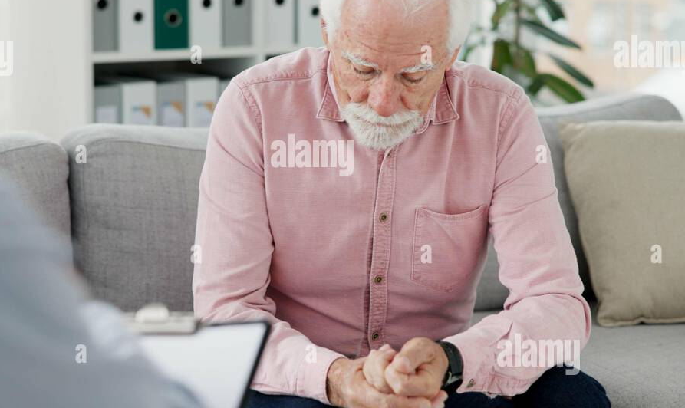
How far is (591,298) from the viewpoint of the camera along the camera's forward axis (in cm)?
213

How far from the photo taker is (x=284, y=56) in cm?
161

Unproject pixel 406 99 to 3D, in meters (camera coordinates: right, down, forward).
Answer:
(0.09, -0.15, 1.47)

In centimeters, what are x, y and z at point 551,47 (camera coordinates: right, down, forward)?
(74, -55, 354)

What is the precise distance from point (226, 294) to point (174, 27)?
1373 mm

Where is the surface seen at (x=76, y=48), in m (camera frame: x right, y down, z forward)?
(-0.67, -0.39, 2.50)

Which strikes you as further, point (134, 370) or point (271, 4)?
point (271, 4)

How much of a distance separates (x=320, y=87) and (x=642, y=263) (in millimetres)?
782

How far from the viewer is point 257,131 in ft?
4.92

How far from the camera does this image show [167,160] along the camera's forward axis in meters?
1.81

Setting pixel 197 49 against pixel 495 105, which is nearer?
pixel 495 105

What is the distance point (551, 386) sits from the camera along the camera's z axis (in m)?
1.50

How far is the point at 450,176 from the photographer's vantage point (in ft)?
5.06

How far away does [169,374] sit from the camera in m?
0.61

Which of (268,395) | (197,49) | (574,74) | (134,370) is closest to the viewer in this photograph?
(134,370)

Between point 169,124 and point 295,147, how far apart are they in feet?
3.87

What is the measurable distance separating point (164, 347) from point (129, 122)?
74.6 inches

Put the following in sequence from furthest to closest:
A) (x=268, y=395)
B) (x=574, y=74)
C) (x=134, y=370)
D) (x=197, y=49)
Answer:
(x=574, y=74) > (x=197, y=49) > (x=268, y=395) > (x=134, y=370)

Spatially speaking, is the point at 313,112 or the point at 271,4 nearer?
the point at 313,112

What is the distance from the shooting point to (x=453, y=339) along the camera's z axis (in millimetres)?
1402

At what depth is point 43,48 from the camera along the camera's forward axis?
100 inches

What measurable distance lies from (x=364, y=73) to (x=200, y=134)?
520 mm

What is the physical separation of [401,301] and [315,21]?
1448mm
